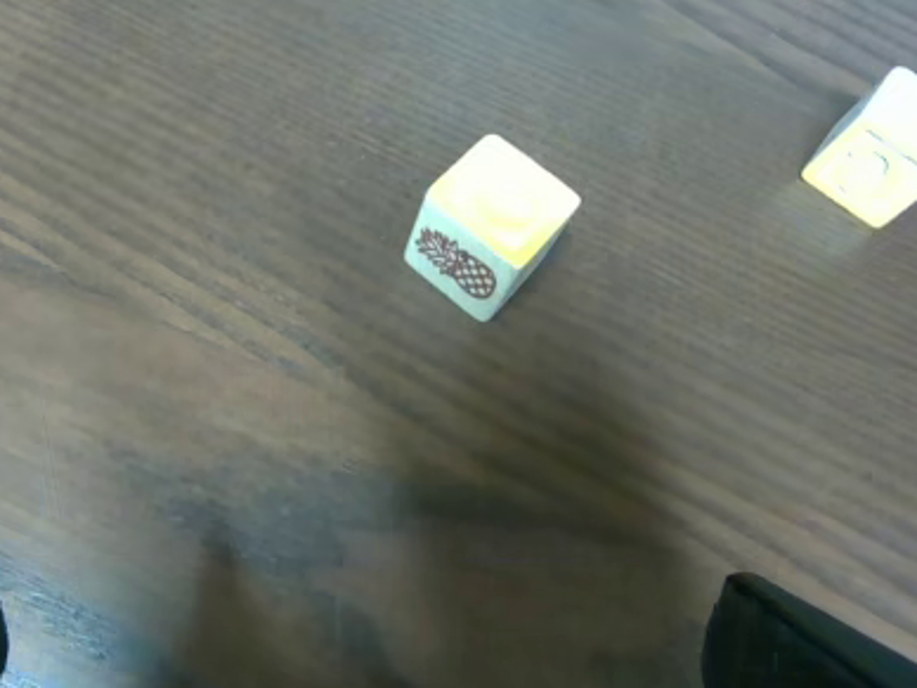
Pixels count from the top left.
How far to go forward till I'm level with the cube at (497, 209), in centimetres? 10.8 cm.
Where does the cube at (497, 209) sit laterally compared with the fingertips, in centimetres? Right: 3.6 cm.
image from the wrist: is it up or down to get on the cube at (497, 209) Up.
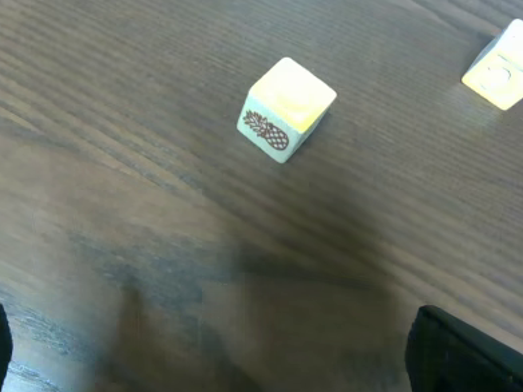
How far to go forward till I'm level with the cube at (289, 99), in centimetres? 10.8 cm.
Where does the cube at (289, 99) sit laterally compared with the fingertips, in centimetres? Right: 3.6 cm.
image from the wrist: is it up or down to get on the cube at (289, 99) Up.
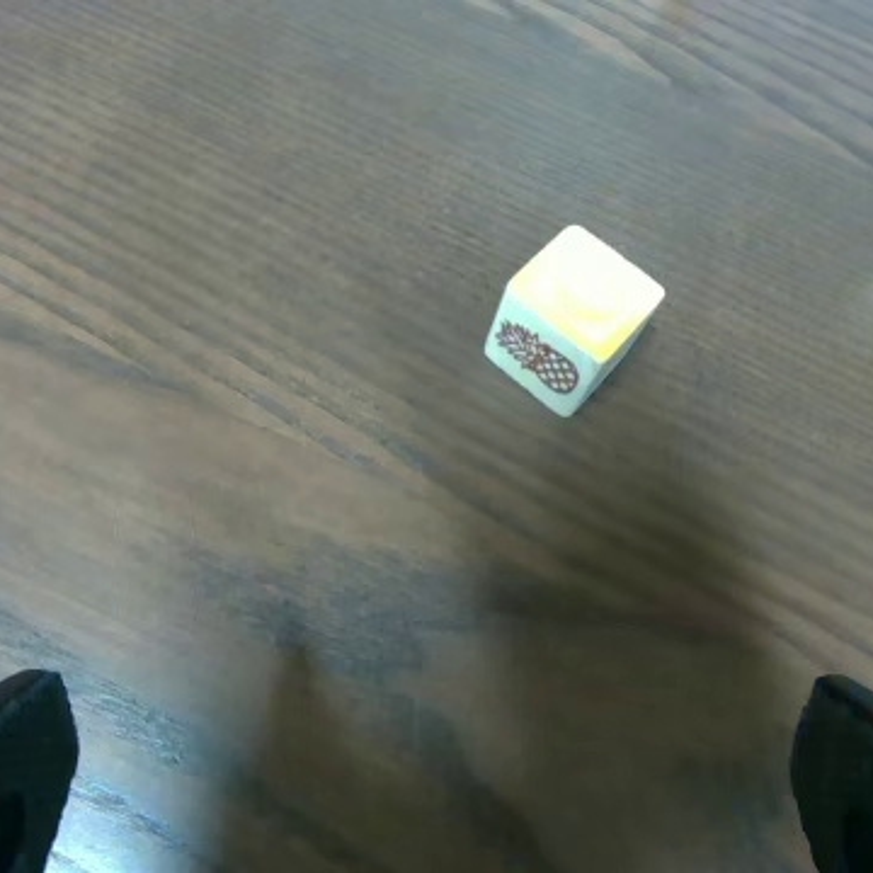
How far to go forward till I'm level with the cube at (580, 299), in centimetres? 10.9 cm.
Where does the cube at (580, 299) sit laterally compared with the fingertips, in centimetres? Right: 3.6 cm.
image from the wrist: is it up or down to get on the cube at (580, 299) Up.
